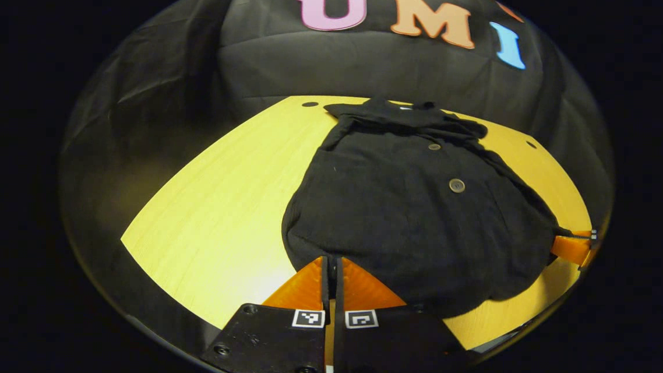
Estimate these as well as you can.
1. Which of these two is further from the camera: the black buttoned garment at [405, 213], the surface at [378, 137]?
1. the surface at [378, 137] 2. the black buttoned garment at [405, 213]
1
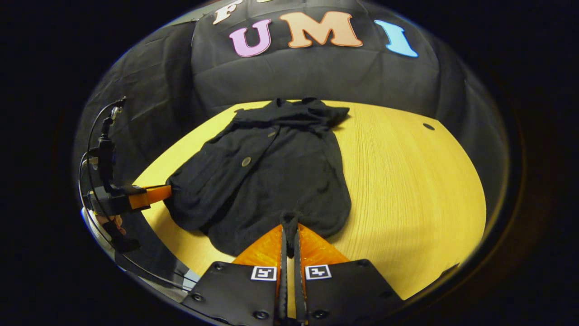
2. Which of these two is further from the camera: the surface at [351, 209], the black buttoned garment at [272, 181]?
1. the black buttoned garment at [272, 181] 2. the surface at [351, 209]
1
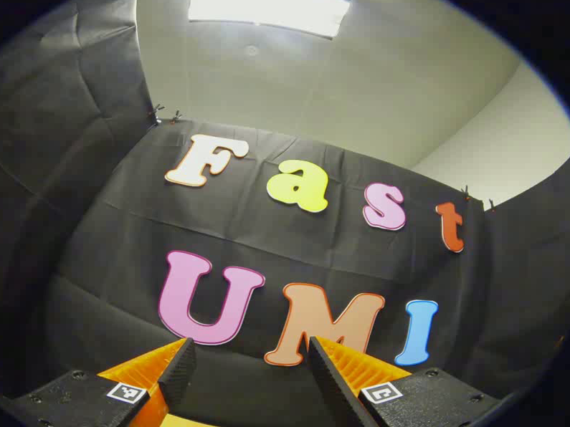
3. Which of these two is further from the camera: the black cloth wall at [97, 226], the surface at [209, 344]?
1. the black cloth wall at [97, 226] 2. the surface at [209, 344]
1
